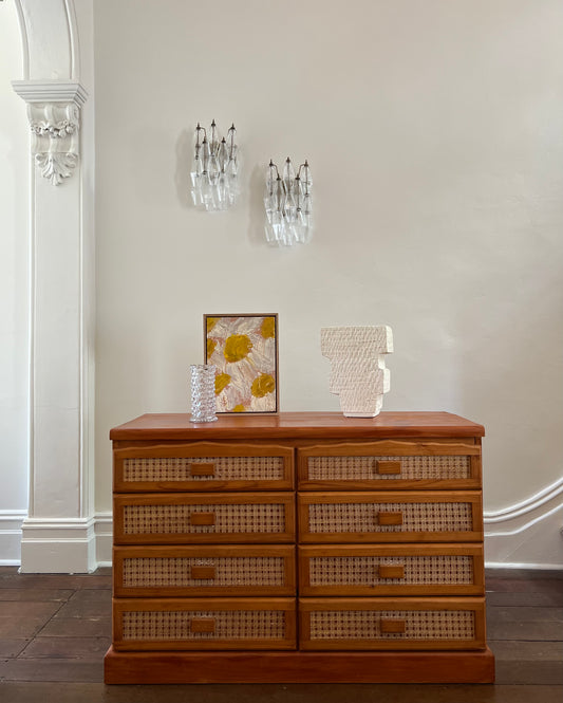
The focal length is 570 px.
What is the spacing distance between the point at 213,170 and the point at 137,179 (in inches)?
16.9

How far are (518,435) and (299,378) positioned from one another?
1.16 m

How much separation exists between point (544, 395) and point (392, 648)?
1597 mm

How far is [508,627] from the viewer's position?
228 centimetres

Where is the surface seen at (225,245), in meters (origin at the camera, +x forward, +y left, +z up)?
(3.00, 0.29, 0.55)

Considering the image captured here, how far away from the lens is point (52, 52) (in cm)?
293

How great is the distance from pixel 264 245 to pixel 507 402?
149cm

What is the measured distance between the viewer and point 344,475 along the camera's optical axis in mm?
2012

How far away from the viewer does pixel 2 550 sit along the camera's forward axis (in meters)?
3.03

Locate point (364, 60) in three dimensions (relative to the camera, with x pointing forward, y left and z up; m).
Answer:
(2.99, -0.43, 1.51)

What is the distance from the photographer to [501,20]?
2959 mm

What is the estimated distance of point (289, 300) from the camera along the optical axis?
298cm

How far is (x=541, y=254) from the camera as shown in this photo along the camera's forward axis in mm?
2961

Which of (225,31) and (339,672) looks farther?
(225,31)

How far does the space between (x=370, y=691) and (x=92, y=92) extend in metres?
3.03

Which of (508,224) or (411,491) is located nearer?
(411,491)

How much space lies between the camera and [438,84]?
117 inches

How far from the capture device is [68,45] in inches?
115

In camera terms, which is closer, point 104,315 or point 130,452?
point 130,452

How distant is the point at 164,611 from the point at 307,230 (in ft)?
6.21

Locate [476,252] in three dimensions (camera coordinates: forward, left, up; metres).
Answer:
(2.96, -1.01, 0.51)
